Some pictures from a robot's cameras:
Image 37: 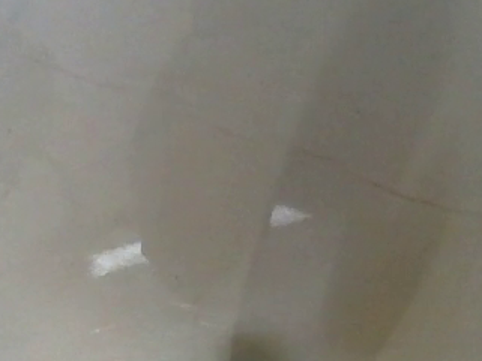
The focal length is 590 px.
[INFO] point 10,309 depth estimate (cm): 10.6
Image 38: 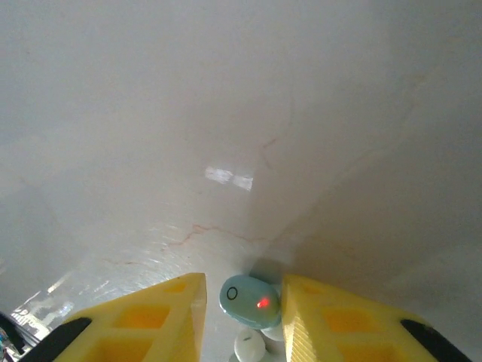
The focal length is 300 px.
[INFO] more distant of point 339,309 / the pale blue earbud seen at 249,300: pale blue earbud seen at 249,300
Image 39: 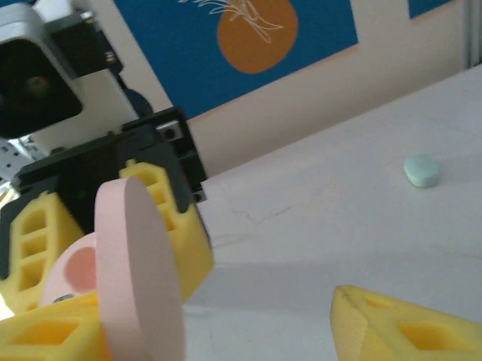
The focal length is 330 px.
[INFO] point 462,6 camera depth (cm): 66.8
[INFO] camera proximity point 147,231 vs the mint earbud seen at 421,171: point 147,231
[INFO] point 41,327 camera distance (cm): 6.8
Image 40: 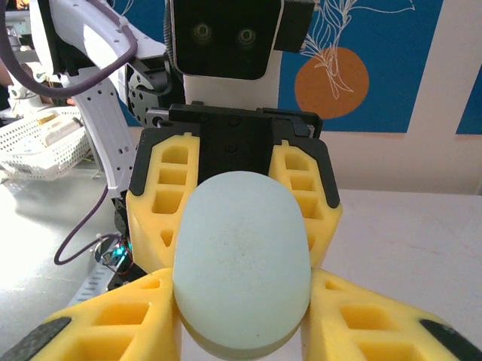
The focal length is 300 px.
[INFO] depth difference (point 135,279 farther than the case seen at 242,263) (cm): 41.3
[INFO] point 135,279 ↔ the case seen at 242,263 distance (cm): 47.2
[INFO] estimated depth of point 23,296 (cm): 48.8
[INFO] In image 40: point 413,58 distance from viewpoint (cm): 61.2
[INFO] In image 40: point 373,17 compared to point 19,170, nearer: point 373,17
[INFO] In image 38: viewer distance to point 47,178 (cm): 14.7
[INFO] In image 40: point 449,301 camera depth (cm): 45.4
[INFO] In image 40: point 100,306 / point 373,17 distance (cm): 69.4
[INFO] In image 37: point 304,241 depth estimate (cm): 8.8
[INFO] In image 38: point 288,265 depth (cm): 9.4
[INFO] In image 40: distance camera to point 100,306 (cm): 6.7
